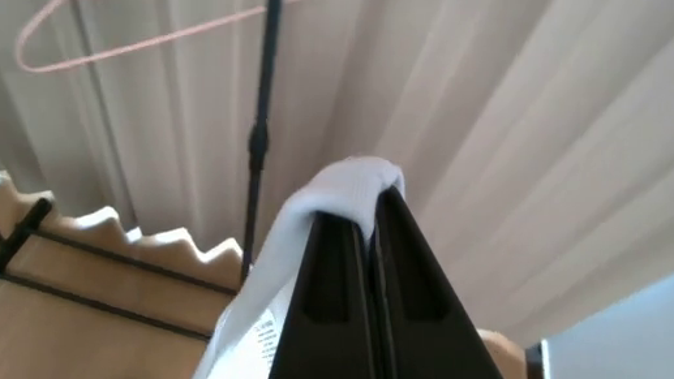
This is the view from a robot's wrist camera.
Is it the spot at pixel x=193, y=237 or the spot at pixel x=526, y=39 that's farther from the camera?
The spot at pixel x=193, y=237
Does the camera see the spot at pixel x=340, y=1 from a shorter distance than the spot at pixel x=31, y=350? Yes or no?
Yes
I'm trying to tell which is farther from the camera, the spot at pixel x=314, y=41 or the spot at pixel x=177, y=138.
The spot at pixel x=177, y=138
Give the depth of the spot at pixel x=593, y=51 relative to the camera.
0.659 m
